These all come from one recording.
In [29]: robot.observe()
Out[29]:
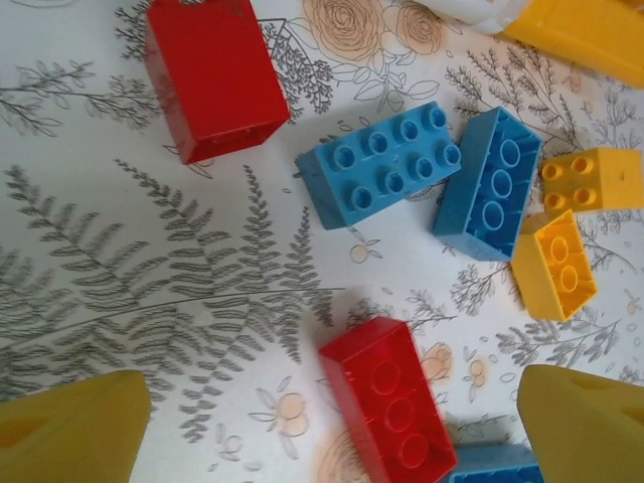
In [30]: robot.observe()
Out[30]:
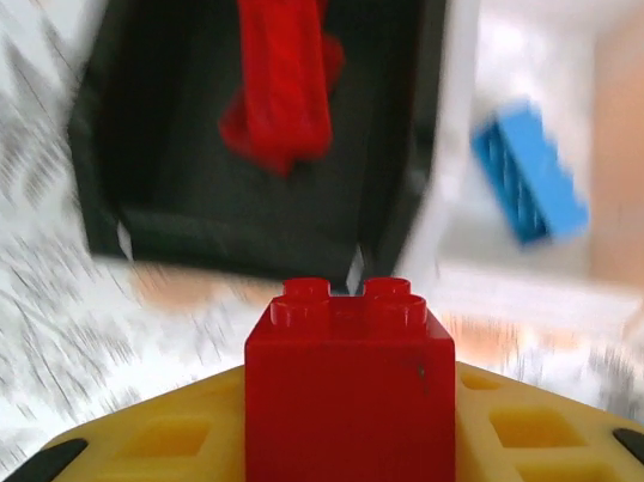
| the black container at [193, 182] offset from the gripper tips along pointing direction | 13.7 cm |
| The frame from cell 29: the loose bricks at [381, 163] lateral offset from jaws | 1.9 cm right |
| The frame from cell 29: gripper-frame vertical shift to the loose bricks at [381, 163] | 3.3 cm up |
